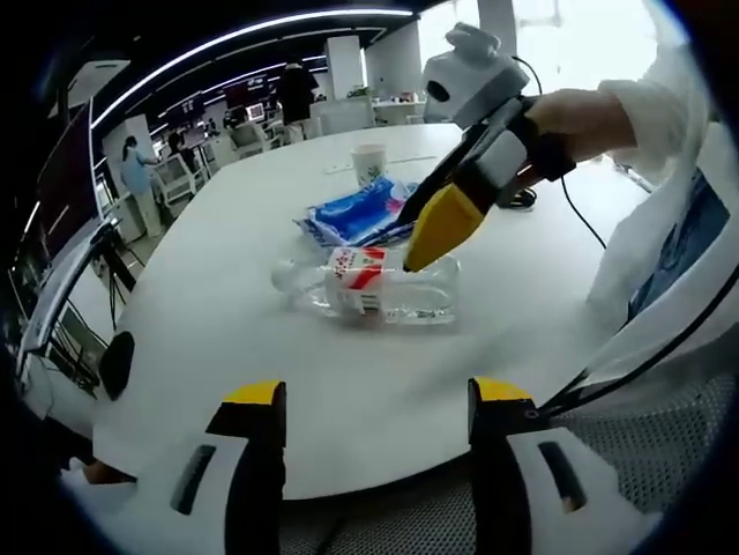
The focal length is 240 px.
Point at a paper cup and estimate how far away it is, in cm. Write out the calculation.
Position in the image: (370, 163)
Edges: (353, 165), (385, 165)
Apparent size = 385 - 353 = 32 px
Physical size ~ 5.3 cm
Depth = focal length * physical size / apparent size = 240 * 5.3 / 32 = 39.8 cm
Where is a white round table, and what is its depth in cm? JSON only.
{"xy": [231, 312], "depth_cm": 24.0}
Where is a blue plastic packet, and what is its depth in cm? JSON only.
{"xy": [358, 213], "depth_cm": 31.0}
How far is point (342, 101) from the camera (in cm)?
140.7
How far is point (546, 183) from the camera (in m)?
0.446
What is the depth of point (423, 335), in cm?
20.4
